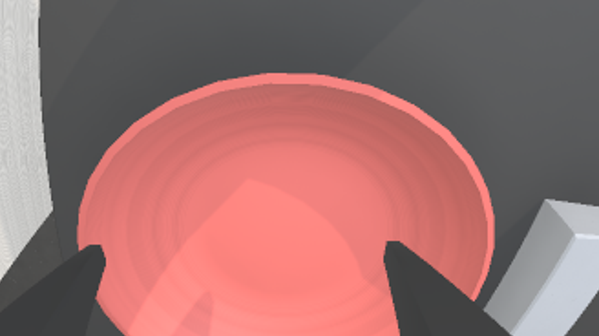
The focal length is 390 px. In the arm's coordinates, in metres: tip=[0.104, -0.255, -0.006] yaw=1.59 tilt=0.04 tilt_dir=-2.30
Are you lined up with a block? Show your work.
Block: pixel (556, 273)
Going straight down, the gripper lands at: (253, 161)
Error right in the picture ~ 0.142 m
Error up in the picture ~ -0.044 m
Picture right, in the arm's axes = (cos(yaw), sin(yaw)) = (cos(1.59), sin(1.59)) = (-0.019, 1.000)
Picture up, in the arm's axes = (-sin(yaw), cos(yaw)) = (-1.000, -0.019)
Move = error right * picture right + error up * picture up = 0.142 * (-0.019, 1.000) + (-0.044) * (-1.000, -0.019) = (0.041, 0.143) m
Target = tip + move = (0.104, -0.255) + (0.041, 0.143) = (0.145, -0.112) m
Distance to move = sqrt(0.041**2 + 0.143**2) = 0.149 m
Lined up (within 0.02 m)? 0.149 >= 0.02, so no
